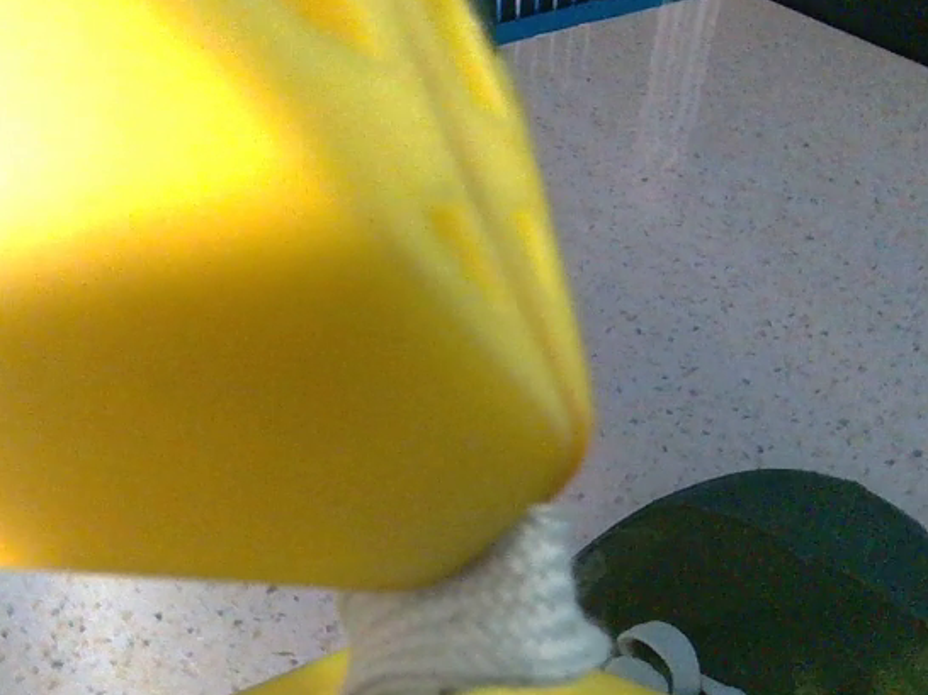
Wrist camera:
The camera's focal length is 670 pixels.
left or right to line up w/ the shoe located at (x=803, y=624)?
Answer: To reach the shoe located at (x=803, y=624), the hand has to go right.
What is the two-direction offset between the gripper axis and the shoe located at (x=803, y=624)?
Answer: The sideways and vertical offset from the gripper's axis to the shoe located at (x=803, y=624) is 97mm right and 56mm down.
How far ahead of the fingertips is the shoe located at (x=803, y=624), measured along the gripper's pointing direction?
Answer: The along-axis distance from the fingertips to the shoe located at (x=803, y=624) works out to 63mm.
